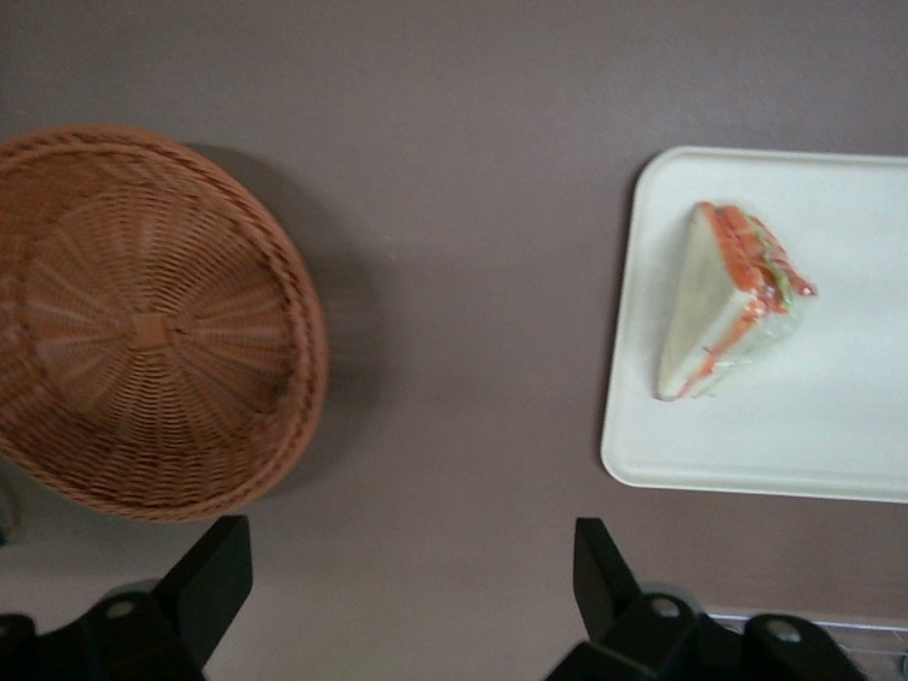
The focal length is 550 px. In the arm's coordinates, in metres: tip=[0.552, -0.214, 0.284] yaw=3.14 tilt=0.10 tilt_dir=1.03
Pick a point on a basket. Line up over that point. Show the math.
Basket: pixel (165, 344)
Going straight down, the gripper lands at: (457, 326)
Offset right in the picture ≈ -0.231 m
Offset up in the picture ≈ -0.010 m
Picture right, in the arm's axes = (cos(yaw), sin(yaw)) = (cos(3.14), sin(3.14)) = (-1.000, 0.002)
Picture up, in the arm's axes = (-sin(yaw), cos(yaw)) = (-0.002, -1.000)
Move = offset right · picture right + offset up · picture up = -0.231 · (-1.000, 0.002) + (-0.010) · (-0.002, -1.000) = (0.231, 0.010) m
New position = tip + move = (0.552, -0.214) + (0.231, 0.010) = (0.783, -0.204) m
Length of the move = √(0.231² + 0.010²) = 0.231 m
Lined up to begin with (within 0.02 m)? 0.231 ≥ 0.02, so no
